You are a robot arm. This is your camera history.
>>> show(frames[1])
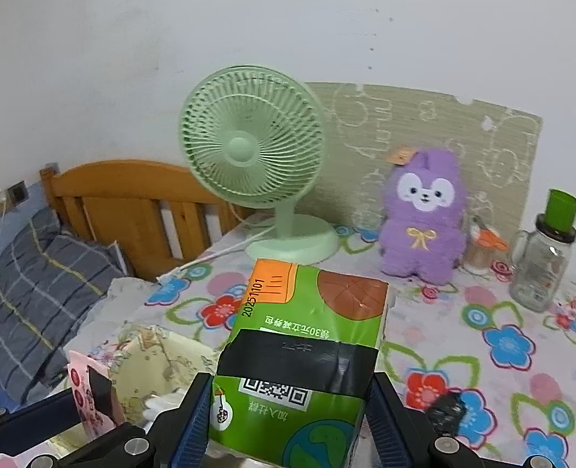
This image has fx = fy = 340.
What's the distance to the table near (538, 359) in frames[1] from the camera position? 33.5 centimeters
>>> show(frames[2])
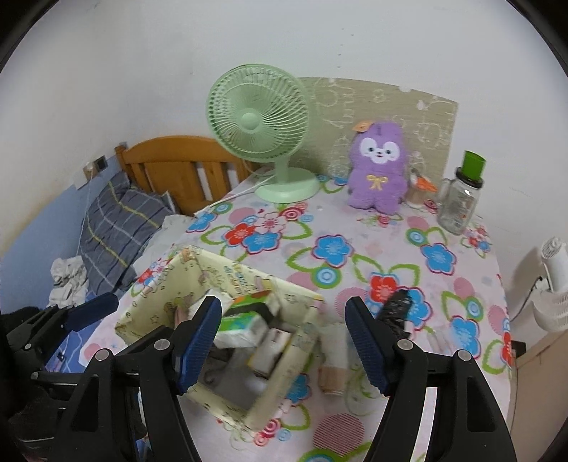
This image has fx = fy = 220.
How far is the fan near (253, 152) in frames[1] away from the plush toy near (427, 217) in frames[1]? 27.1 centimeters
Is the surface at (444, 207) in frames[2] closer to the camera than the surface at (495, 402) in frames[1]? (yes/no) no
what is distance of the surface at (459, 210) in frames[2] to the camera 36.5 centimeters
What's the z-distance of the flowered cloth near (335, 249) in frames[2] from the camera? 39.9 centimeters
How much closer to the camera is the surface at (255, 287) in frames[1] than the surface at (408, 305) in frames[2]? 13.8 centimeters
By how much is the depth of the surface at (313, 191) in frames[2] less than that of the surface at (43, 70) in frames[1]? 32.3 centimeters
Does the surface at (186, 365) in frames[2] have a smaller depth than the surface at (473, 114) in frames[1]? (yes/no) yes
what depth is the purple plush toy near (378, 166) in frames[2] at 43.8 centimeters
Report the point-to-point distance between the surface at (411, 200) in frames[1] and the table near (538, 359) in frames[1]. 30.4 centimeters
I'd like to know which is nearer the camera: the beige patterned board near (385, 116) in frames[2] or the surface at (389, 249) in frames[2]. the surface at (389, 249) in frames[2]
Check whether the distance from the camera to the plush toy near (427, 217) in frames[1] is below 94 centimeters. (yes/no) yes
